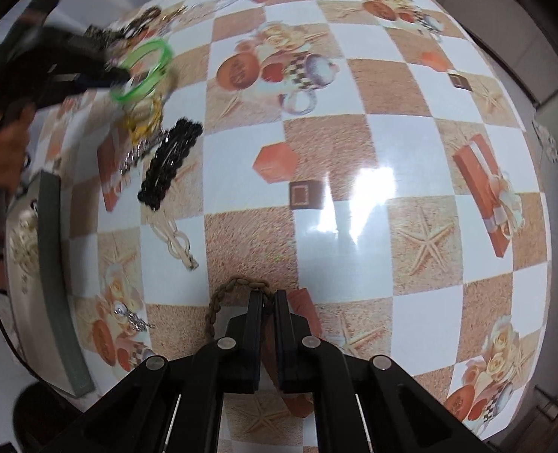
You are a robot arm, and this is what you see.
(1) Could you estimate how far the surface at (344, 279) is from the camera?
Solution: Somewhere near 14.4 centimetres.
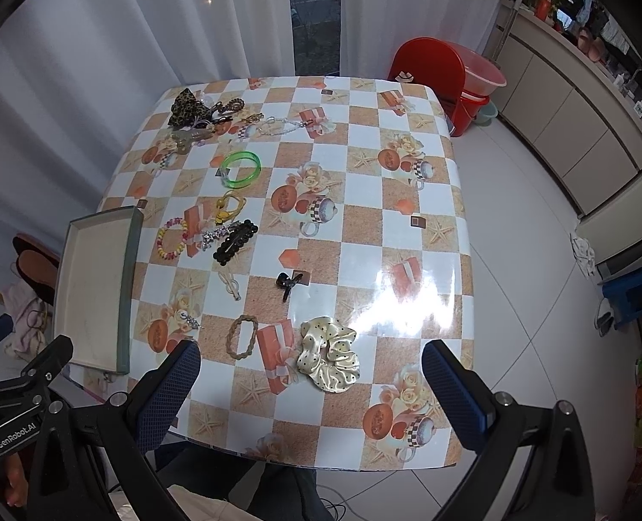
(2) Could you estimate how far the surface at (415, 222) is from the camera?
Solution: Somewhere near 40.2 centimetres.
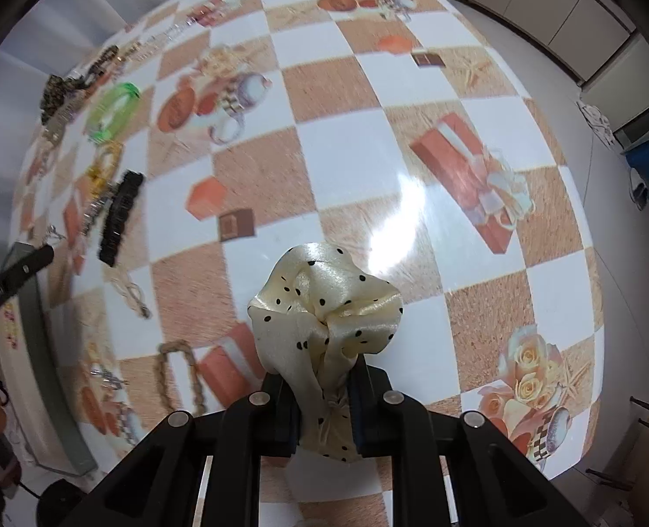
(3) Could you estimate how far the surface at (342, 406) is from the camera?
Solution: Somewhere near 9.7 centimetres.
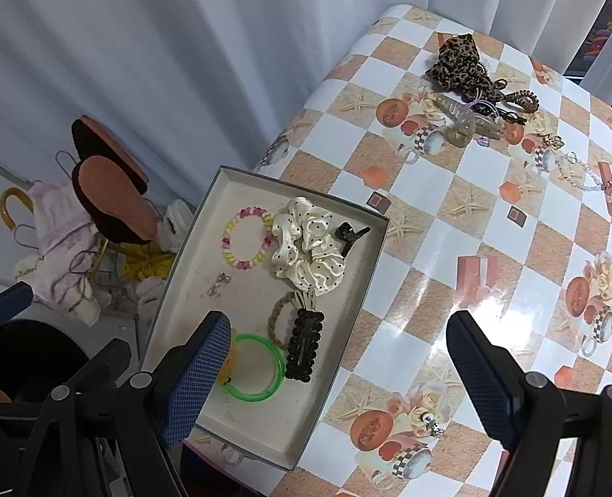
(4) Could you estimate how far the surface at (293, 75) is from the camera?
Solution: Somewhere near 49.1 centimetres.
